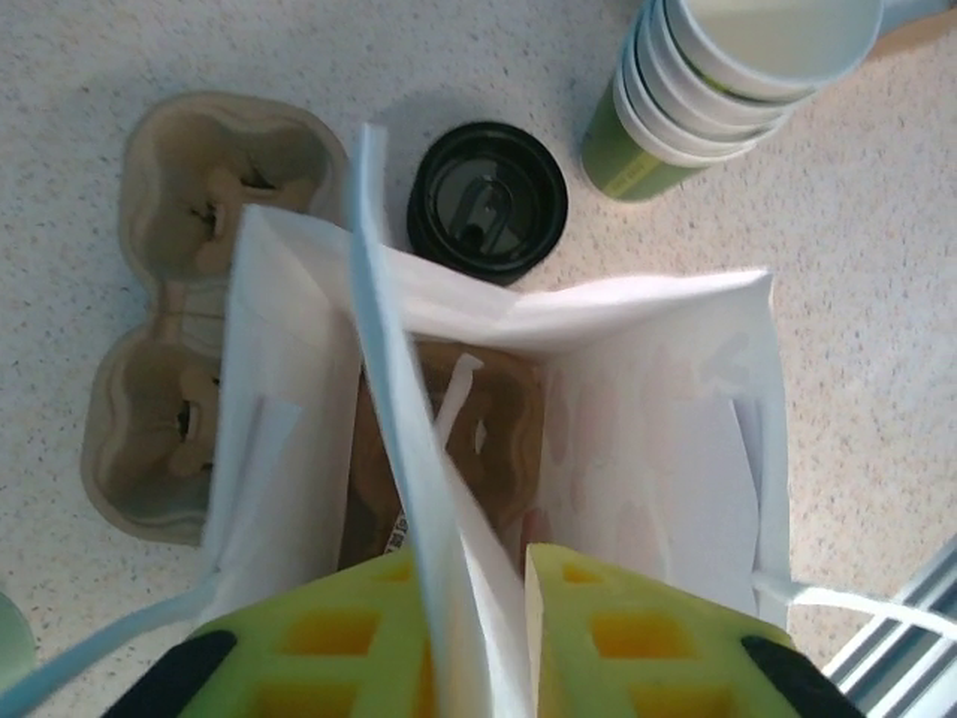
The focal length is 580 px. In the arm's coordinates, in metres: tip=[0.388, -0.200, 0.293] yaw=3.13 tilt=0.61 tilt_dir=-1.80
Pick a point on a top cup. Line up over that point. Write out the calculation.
Top cup: at (772, 51)
Spot straight below the gripper: (422, 464)
Error right in the picture: about 0.130 m
Error up in the picture: about 0.173 m
Picture right, in the arm's axes = (cos(yaw), sin(yaw)) = (cos(3.13), sin(3.13)) = (-1.000, 0.012)
Picture up, in the arm's axes = (-sin(yaw), cos(yaw)) = (-0.012, -1.000)
Move = error right * picture right + error up * picture up = 0.130 * (-1.000, 0.012) + 0.173 * (-0.012, -1.000) = (-0.132, -0.171) m
Goal = tip + move = (0.388, -0.200) + (-0.132, -0.171) = (0.256, -0.371) m
Distance to move = sqrt((-0.132)^2 + (-0.171)^2) = 0.216 m
Lined up to begin with (within 0.02 m)? 0.216 >= 0.02, so no
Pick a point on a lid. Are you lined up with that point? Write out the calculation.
Lid: at (486, 216)
Spot straight below the gripper: (422, 464)
Error right in the picture: about 0.033 m
Error up in the picture: about 0.146 m
Picture right, in the arm's axes = (cos(yaw), sin(yaw)) = (cos(3.13), sin(3.13)) = (-1.000, 0.012)
Picture up, in the arm's axes = (-sin(yaw), cos(yaw)) = (-0.012, -1.000)
Move = error right * picture right + error up * picture up = 0.033 * (-1.000, 0.012) + 0.146 * (-0.012, -1.000) = (-0.035, -0.146) m
Goal = tip + move = (0.388, -0.200) + (-0.035, -0.146) = (0.353, -0.346) m
Distance to move = sqrt((-0.035)^2 + (-0.146)^2) = 0.150 m
Lined up (within 0.02 m)? 0.150 >= 0.02, so no
